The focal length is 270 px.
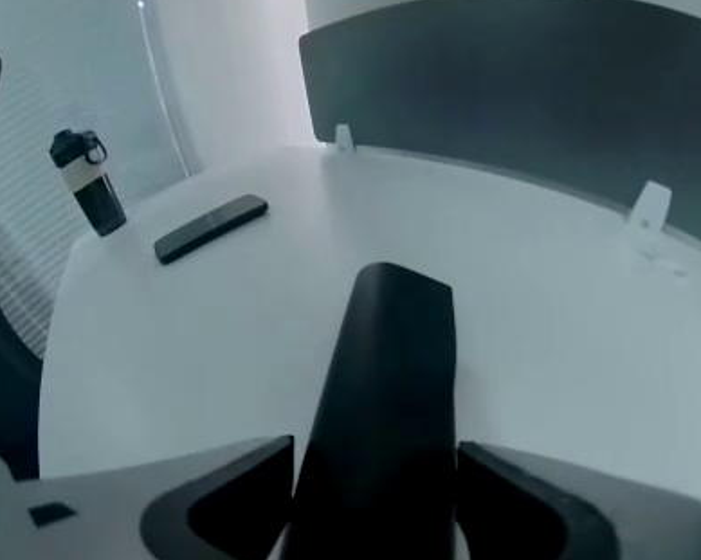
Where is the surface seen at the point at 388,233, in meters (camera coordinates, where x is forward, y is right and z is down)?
(0.262, 0.036, -0.046)

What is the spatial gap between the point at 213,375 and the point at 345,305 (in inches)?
3.94

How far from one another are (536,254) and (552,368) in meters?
0.119

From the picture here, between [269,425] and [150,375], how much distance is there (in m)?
0.109

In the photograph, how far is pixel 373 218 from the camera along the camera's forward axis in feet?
0.950

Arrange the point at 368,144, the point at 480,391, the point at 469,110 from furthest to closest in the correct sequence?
1. the point at 368,144
2. the point at 469,110
3. the point at 480,391

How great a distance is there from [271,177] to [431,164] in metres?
0.284

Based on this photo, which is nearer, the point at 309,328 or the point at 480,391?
the point at 480,391

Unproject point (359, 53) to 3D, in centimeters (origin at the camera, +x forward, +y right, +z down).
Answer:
(40.7, 0.8, -39.9)

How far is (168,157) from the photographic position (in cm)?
63.6

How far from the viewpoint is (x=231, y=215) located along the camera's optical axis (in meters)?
0.338

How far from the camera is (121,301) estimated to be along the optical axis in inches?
9.82

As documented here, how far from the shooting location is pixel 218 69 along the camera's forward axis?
1.996 feet

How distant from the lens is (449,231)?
0.826 ft

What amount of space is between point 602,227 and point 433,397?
29.4 centimetres

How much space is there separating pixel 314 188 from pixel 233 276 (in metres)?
0.208

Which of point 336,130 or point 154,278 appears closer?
point 154,278

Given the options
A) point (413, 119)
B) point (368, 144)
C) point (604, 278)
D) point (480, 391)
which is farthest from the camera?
point (368, 144)

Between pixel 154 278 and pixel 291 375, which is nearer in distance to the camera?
pixel 291 375

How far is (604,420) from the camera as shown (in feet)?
0.312

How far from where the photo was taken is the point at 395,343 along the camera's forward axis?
11.7 cm

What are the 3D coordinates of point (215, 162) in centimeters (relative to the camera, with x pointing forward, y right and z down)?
(71.7, -38.5, -33.6)

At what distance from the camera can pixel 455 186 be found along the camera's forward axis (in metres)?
0.341
